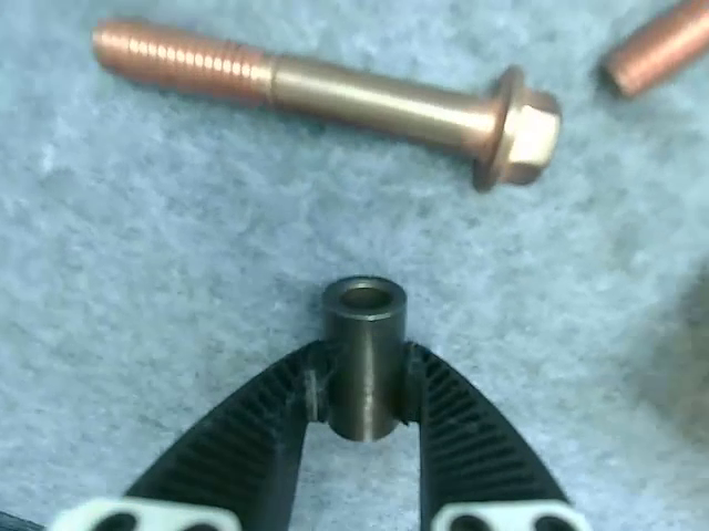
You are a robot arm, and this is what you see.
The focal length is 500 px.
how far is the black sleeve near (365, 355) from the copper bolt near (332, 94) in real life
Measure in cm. 5.2
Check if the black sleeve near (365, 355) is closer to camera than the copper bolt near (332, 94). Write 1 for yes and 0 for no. 0
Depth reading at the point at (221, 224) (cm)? 10.4
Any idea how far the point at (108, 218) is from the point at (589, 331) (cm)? 10.9
